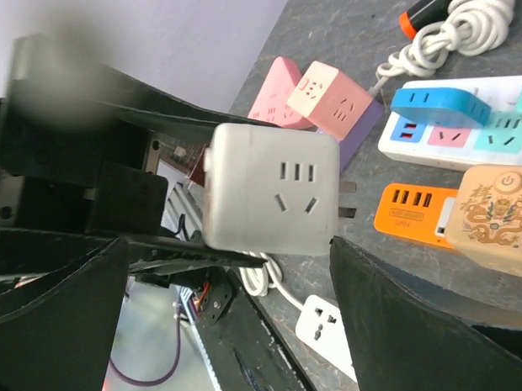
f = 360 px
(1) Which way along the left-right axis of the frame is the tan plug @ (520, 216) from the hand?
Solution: right
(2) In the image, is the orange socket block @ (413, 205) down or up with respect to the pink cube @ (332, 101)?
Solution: down
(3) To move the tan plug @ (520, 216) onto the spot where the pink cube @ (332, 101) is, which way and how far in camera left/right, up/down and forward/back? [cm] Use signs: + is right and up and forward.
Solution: [-5.5, 11.7, 18.6]
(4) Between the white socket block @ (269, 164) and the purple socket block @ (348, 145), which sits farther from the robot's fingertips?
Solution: purple socket block
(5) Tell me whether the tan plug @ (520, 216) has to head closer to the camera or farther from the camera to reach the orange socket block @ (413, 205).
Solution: farther
